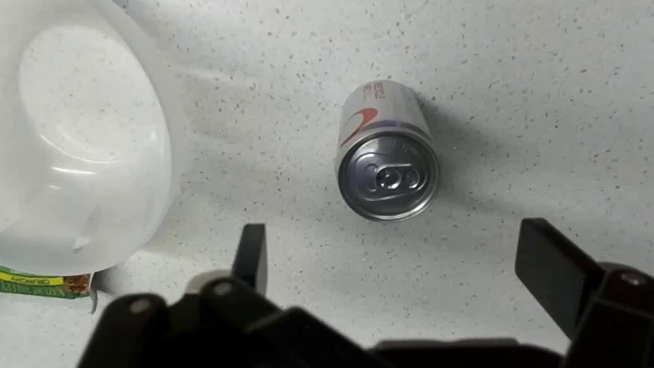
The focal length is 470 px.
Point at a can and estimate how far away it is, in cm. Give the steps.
Location: (386, 164)
Opposite edges: (335, 161), (433, 141)
Apparent span = √((433 - 335)² + (161 - 141)²) = 100 px
Real span ≈ 5.0 cm
Distance = focal length · real span / apparent span = 470 · 5.0 / 100 = 23.5 cm
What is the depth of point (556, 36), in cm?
29.6
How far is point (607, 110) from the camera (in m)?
0.312
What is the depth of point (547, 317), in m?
0.388
